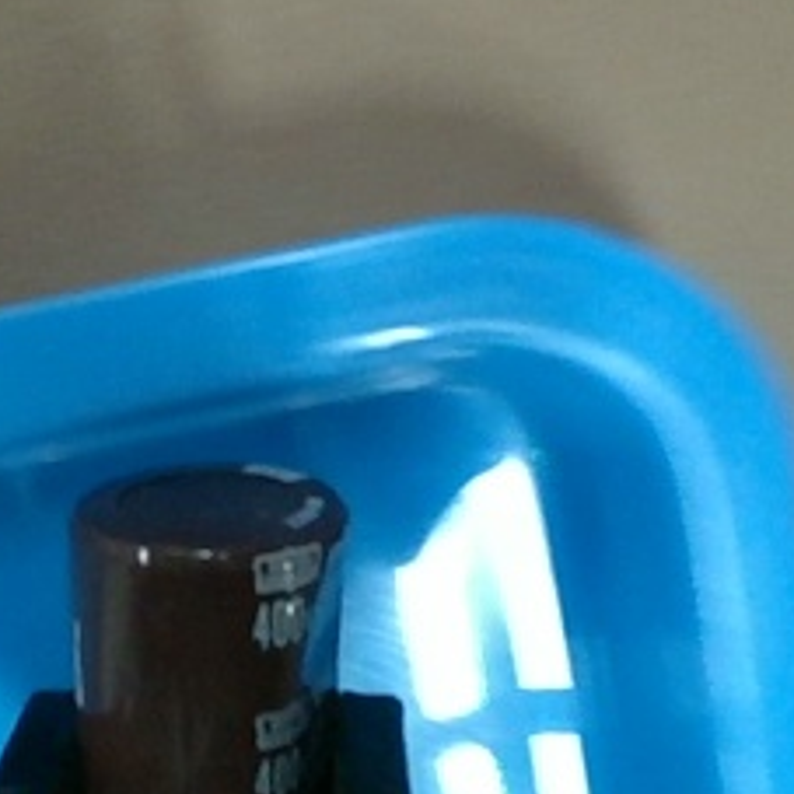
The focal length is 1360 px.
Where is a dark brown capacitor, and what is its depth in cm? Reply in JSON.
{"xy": [201, 564], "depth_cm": 13.3}
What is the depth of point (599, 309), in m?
0.14
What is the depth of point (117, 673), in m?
0.14
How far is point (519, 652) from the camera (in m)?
0.18
